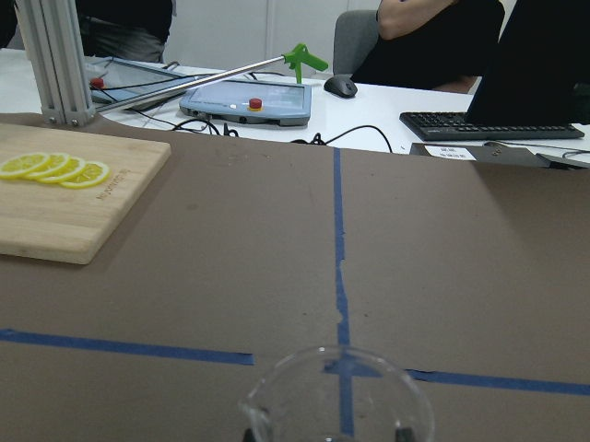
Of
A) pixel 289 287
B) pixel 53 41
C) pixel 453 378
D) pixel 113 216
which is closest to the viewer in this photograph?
pixel 453 378

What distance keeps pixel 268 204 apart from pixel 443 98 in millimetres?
913

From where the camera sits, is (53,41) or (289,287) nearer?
(289,287)

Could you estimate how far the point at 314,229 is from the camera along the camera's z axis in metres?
0.478

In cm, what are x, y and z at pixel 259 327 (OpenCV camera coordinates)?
(-3.1, 9.0, 35.7)

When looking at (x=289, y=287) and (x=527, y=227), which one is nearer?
(x=289, y=287)

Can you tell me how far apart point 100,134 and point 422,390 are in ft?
1.726

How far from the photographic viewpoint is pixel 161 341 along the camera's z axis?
0.337 meters

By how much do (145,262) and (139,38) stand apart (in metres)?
1.317

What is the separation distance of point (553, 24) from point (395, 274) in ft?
1.556

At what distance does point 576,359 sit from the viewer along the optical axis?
357mm

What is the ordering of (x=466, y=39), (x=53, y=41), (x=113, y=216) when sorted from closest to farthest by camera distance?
(x=113, y=216) < (x=53, y=41) < (x=466, y=39)

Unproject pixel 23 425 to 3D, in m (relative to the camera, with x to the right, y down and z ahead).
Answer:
(-0.176, 0.133, 0.273)

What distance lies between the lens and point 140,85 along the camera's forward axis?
3.321ft

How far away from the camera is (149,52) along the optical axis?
1.510 metres

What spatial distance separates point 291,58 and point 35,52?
0.679 metres

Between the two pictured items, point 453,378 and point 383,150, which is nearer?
point 453,378

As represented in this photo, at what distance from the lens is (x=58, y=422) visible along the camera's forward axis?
277 mm

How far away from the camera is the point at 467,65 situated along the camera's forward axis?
152.6 centimetres

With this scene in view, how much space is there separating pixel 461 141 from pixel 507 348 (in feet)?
2.352

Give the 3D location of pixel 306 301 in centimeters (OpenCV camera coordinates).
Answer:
(0.9, 7.4, 38.6)

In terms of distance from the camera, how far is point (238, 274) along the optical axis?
406 mm

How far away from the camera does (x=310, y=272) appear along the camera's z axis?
41.9cm
